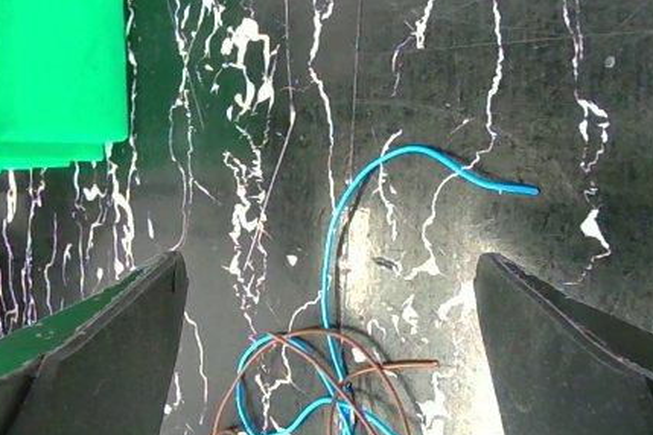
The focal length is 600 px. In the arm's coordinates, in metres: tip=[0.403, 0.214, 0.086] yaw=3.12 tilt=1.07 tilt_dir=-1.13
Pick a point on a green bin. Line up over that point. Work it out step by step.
Green bin: at (41, 3)
Where the gripper would land: (462, 250)
Error right in the image ≈ -0.190 m
Error up in the image ≈ 0.114 m
Image right, in the arm's axes = (cos(yaw), sin(yaw)) = (cos(3.12), sin(3.12)) = (-1.000, 0.022)
Image up, in the arm's axes = (-sin(yaw), cos(yaw)) = (-0.022, -1.000)
Move = error right × image right + error up × image up = -0.190 × (-1.000, 0.022) + 0.114 × (-0.022, -1.000) = (0.187, -0.118) m
Goal = tip + move = (0.403, 0.214) + (0.187, -0.118) = (0.590, 0.096) m
Length of the move = √(0.187² + (-0.118)²) = 0.221 m
Already lined up (within 0.02 m)? 0.221 ≥ 0.02, so no
